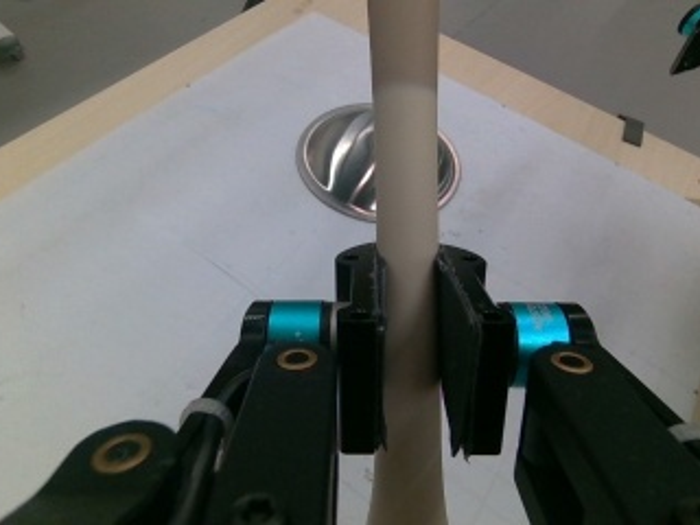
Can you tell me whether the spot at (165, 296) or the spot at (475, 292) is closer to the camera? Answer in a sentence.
Of the spot at (165, 296) and the spot at (475, 292), nearest the camera position is the spot at (475, 292).

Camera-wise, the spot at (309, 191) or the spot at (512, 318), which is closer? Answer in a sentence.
Looking at the spot at (309, 191) and the spot at (512, 318), what sits nearer the lens is the spot at (512, 318).

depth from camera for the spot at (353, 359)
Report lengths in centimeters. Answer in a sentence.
The z-distance from the camera to the spot at (353, 359) is 7.7 cm.

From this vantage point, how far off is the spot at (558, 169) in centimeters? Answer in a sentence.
The camera is separated from the spot at (558, 169) by 45.2 cm.

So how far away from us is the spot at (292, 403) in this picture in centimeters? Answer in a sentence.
The camera sees the spot at (292, 403) at a depth of 6.1 cm.

